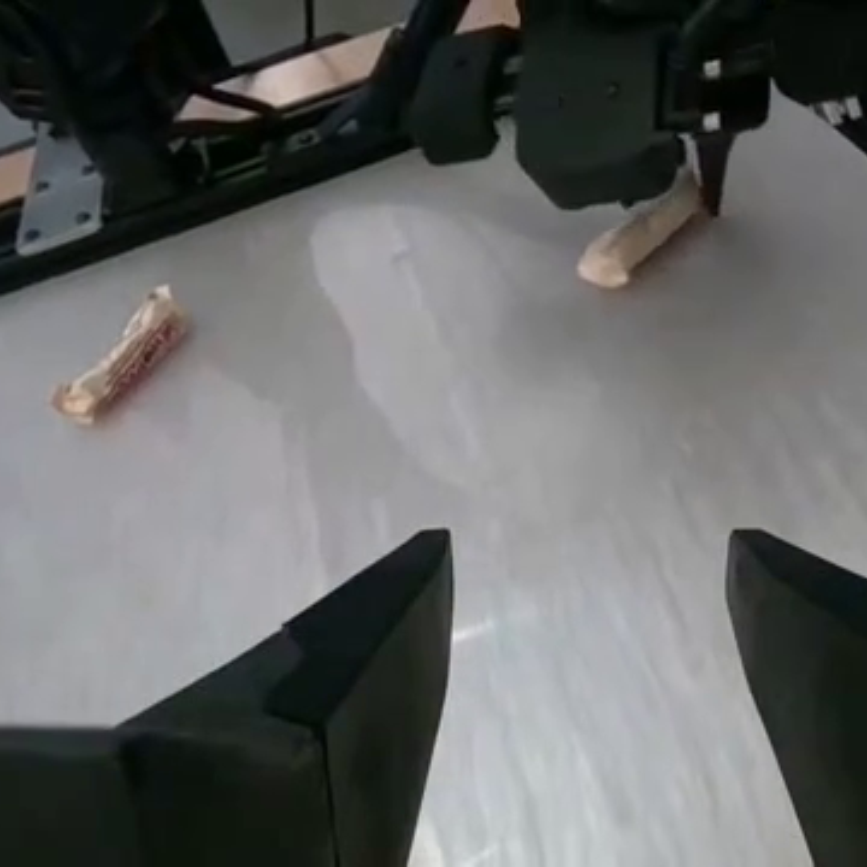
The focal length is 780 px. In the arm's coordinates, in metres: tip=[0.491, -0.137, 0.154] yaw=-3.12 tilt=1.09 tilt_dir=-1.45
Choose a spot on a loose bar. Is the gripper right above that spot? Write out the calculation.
Loose bar: at (114, 357)
Going straight down, the gripper lands at: (660, 854)
Gap right in the picture ≈ -0.232 m
Gap up in the picture ≈ 0.219 m
Picture right, in the arm's axes = (cos(yaw), sin(yaw)) = (cos(-3.12), sin(-3.12)) = (-1.000, -0.022)
Picture up, in the arm's axes = (-sin(yaw), cos(yaw)) = (0.022, -1.000)
Move = gap right × picture right + gap up × picture up = -0.232 × (-1.000, -0.022) + 0.219 × (0.022, -1.000) = (0.237, -0.214) m
New position = tip + move = (0.491, -0.137) + (0.237, -0.214) = (0.728, -0.351) m
Length of the move = √(0.237² + (-0.214)²) = 0.319 m
Lined up (within 0.02 m)? 0.319 ≥ 0.02, so no
